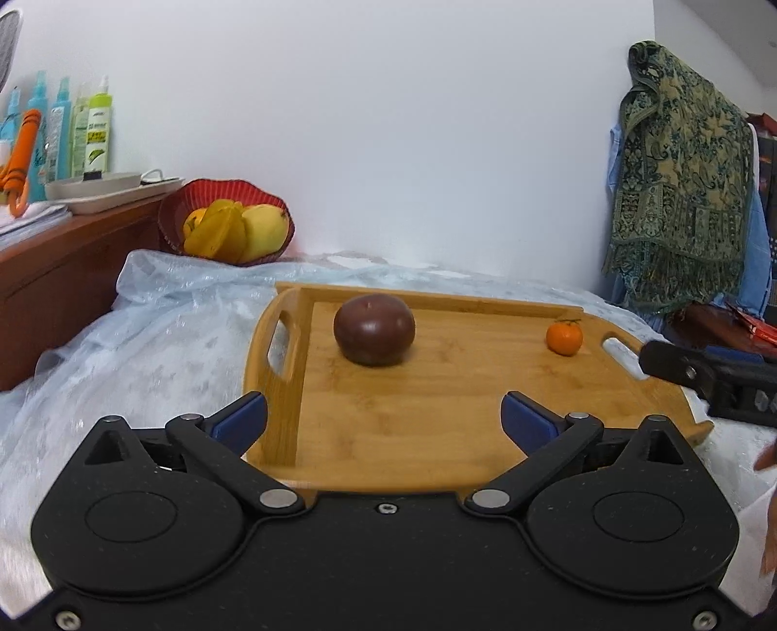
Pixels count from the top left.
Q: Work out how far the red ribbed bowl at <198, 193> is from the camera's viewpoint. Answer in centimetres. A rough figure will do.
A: ~55 centimetres.
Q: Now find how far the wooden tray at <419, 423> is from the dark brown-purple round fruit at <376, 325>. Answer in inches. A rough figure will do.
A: ~3 inches.
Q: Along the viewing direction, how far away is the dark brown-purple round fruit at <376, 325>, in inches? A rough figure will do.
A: ~11 inches.
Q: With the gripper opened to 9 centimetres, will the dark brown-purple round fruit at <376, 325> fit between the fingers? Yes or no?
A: Yes.
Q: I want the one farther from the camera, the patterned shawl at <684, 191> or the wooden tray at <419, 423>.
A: The patterned shawl.
